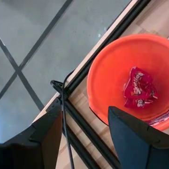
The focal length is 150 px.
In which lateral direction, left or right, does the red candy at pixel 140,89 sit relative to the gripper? right
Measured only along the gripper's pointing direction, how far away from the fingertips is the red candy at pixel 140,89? around 21.3 centimeters
